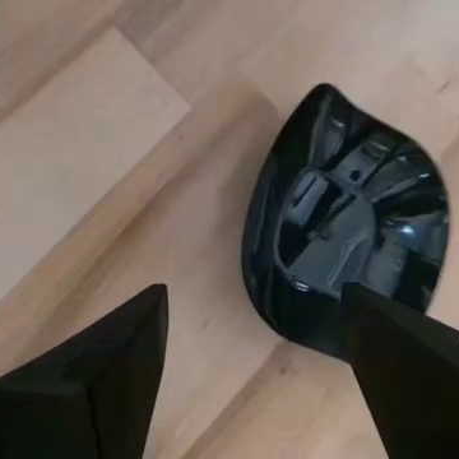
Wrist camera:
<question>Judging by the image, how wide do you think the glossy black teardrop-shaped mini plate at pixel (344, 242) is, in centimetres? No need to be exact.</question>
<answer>Around 8 centimetres across.</answer>
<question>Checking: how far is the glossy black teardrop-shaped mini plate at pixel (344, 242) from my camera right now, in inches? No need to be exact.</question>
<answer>About 6 inches.</answer>
